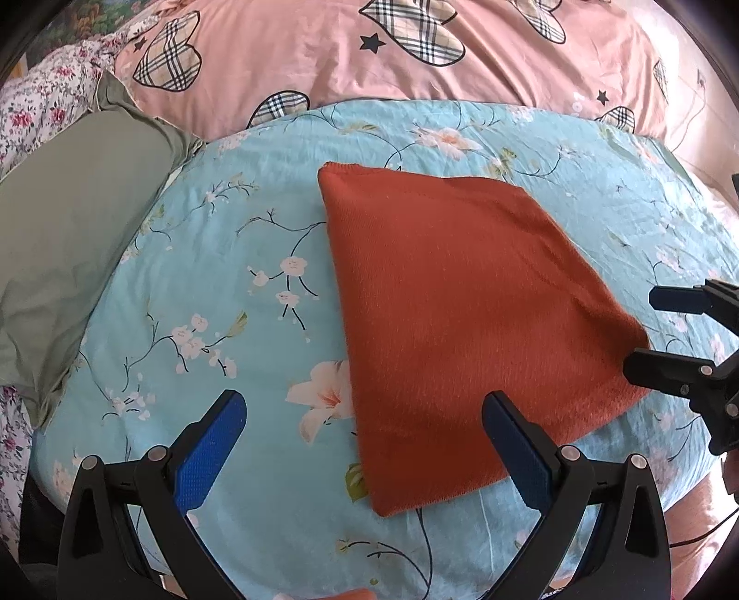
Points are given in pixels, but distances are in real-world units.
Quick check: how far is the spot at pixel column 464, row 339 from the spot at pixel column 510, row 360?
~3.6 cm

So which is further, the spot at pixel column 271, row 106 or the spot at pixel column 488, row 209?
The spot at pixel column 271, row 106

What's the camera's distance to the spot at pixel column 464, row 339?
~18.1 cm

How far does the spot at pixel column 427, row 383 sit from the spot at pixel column 504, row 120?
~54.3 cm

Between the spot at pixel column 535, row 157 and the spot at pixel column 488, row 209, what's the distance?
~22.7 cm

hey which is further back, the spot at pixel column 510, row 360 or the spot at pixel column 504, row 120
The spot at pixel column 504, row 120

Along the viewing direction, how far away is the spot at pixel column 427, row 383?
~16.8 cm

For this image, determine the depth of the spot at pixel column 535, row 157.
~35.2 cm

